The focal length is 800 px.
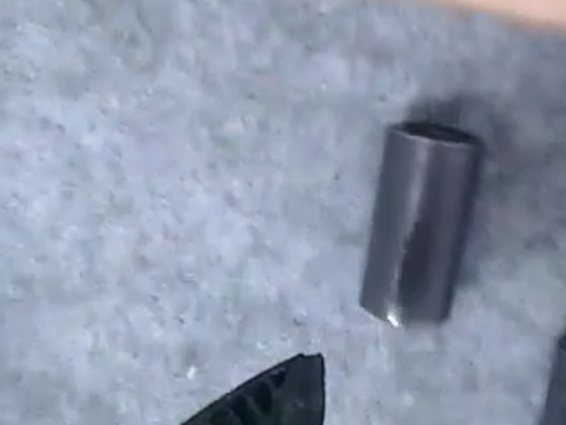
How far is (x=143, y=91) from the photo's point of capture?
15.7 centimetres

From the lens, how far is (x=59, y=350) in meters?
0.171

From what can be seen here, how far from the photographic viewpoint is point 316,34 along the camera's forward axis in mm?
150

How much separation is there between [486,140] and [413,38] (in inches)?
0.92

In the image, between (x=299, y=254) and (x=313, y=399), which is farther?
(x=299, y=254)

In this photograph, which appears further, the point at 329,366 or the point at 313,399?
the point at 329,366

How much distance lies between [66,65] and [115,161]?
0.063 feet

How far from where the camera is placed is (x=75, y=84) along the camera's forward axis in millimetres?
158

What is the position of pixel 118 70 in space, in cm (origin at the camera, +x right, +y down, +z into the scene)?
(-3.0, -2.6, 15.7)

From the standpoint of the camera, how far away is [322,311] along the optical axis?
0.162 meters

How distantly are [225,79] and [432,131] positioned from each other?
0.040m

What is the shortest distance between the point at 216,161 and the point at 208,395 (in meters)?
0.049

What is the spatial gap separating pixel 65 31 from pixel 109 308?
54 mm

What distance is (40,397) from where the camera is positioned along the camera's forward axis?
0.174 meters

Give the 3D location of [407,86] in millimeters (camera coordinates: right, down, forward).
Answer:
(23, -24, 150)

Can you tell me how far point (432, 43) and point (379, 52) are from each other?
0.033ft

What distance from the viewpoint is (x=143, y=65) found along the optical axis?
0.511 feet

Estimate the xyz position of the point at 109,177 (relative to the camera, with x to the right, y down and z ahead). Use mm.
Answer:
(-33, -7, 161)

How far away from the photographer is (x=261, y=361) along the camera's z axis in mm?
166

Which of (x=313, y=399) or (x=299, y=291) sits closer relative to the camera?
(x=313, y=399)

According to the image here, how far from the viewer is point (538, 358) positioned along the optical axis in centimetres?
15.8
